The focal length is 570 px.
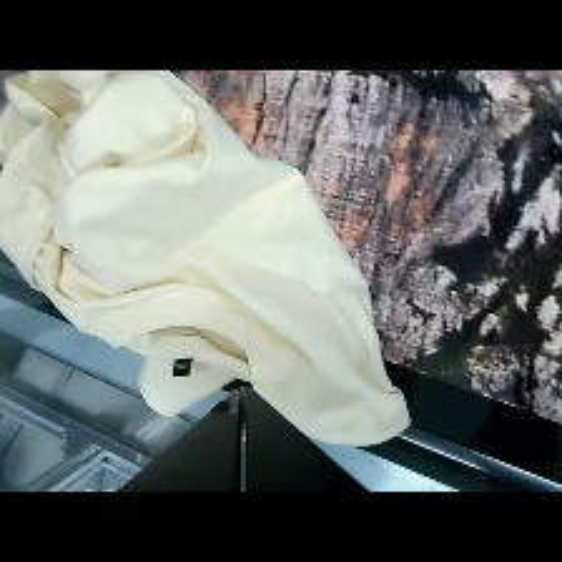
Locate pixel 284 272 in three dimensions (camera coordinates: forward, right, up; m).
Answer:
(0.354, 0.025, 0.025)

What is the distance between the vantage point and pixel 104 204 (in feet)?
1.131

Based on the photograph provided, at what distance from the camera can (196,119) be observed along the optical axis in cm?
34.0

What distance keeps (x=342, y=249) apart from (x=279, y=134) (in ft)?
0.359

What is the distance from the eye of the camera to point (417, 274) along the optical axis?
392 mm

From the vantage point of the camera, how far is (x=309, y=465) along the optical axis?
14.4 centimetres

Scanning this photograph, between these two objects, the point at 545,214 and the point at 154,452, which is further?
the point at 154,452

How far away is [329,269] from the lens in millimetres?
354

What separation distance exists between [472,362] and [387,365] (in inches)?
2.27

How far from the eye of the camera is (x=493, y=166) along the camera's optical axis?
0.357 m

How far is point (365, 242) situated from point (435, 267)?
0.165 ft

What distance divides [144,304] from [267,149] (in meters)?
0.147

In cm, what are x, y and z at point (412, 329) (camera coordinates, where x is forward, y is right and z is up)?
(40.0, 11.7, -1.2)

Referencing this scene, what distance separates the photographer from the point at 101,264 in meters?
0.367

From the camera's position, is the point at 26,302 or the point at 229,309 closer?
the point at 229,309

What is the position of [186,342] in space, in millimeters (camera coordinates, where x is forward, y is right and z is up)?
(385, -38, -20)

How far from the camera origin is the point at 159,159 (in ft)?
1.108

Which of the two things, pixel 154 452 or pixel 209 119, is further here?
pixel 154 452

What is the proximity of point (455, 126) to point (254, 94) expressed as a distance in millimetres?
141

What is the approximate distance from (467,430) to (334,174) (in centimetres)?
19.9

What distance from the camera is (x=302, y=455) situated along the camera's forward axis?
15.0 cm
